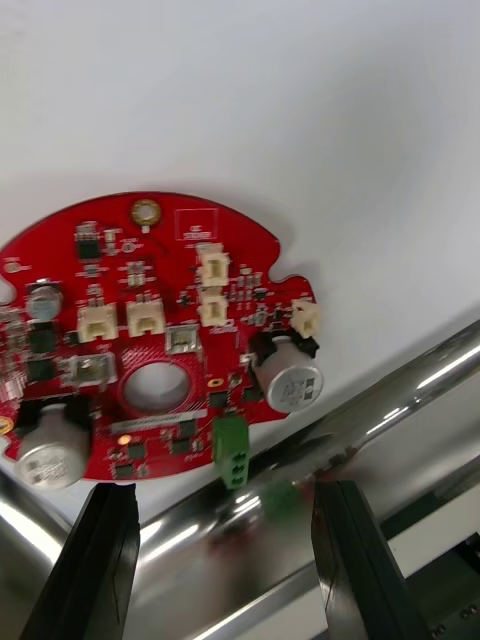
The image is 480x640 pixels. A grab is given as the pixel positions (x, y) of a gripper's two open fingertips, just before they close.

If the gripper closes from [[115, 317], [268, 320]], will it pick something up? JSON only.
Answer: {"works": false, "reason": "finger_hits_object"}

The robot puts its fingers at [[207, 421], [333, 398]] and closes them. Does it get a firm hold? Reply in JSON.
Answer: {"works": false, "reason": "slips"}

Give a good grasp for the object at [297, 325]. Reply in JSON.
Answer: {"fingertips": [[212, 353], [345, 340]]}

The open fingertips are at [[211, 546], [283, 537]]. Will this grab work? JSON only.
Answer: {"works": false, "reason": "misses"}

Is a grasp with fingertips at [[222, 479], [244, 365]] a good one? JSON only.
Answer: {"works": false, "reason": "blocked"}

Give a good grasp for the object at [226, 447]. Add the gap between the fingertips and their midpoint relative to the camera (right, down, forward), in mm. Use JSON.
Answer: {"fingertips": [[176, 443], [274, 439]], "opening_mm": 32, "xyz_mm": [-1, 41, 122]}

